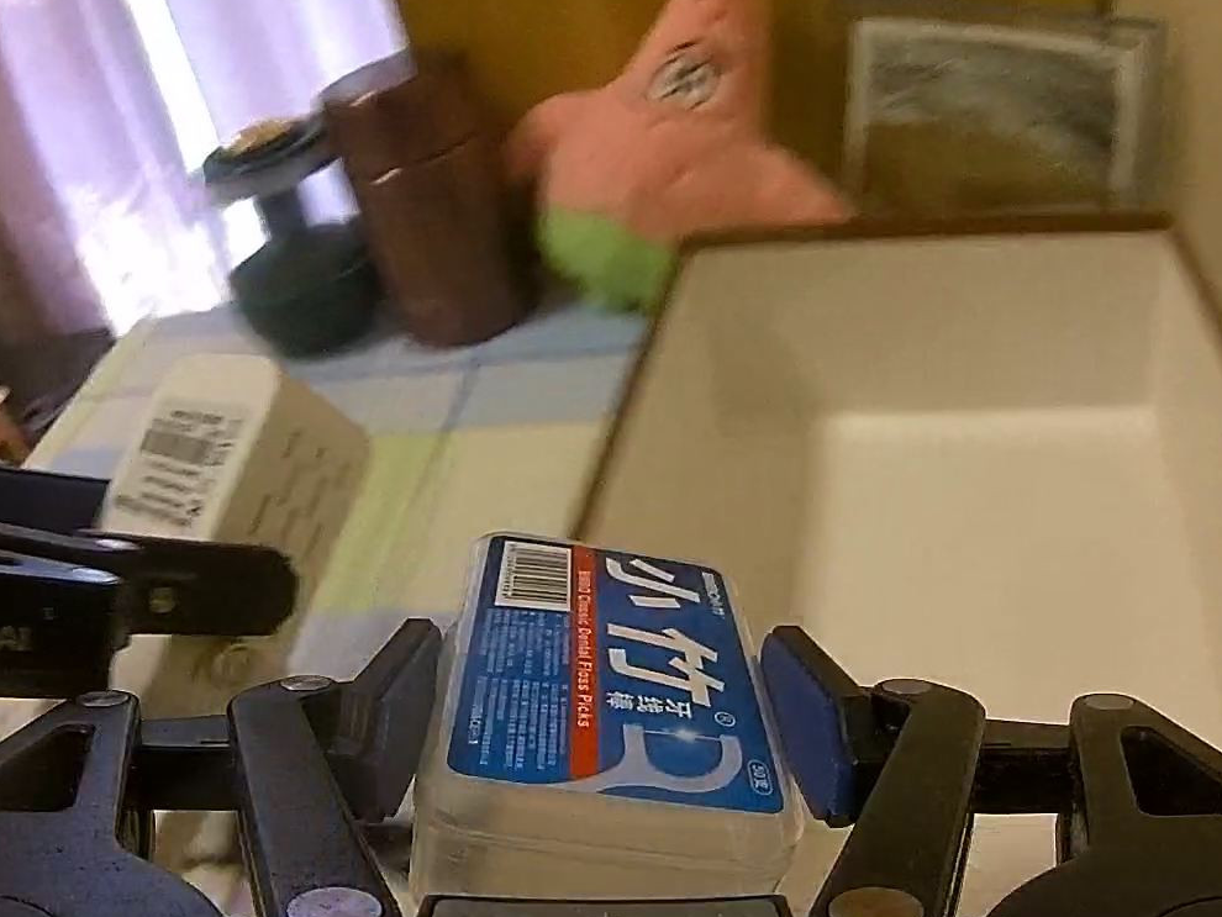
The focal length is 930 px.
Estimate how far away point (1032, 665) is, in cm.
34.5
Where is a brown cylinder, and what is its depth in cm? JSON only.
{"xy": [410, 135], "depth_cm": 56.4}
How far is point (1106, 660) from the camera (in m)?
0.335
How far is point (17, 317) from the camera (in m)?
1.930
